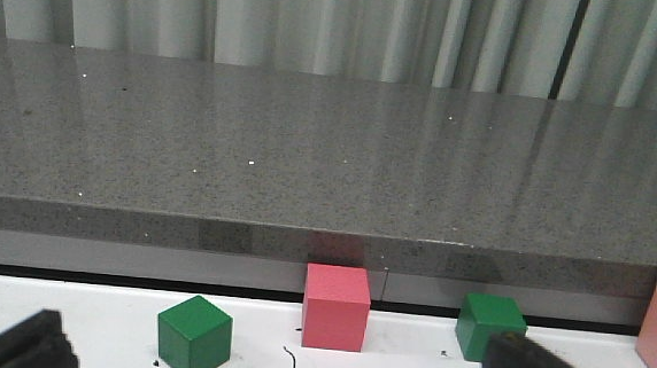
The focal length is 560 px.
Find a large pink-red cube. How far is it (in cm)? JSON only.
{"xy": [337, 303], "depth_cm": 51.9}
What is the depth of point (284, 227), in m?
0.563
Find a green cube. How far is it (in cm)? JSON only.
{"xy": [195, 329], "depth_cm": 48.1}
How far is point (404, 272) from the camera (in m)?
0.584
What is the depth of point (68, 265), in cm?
60.6
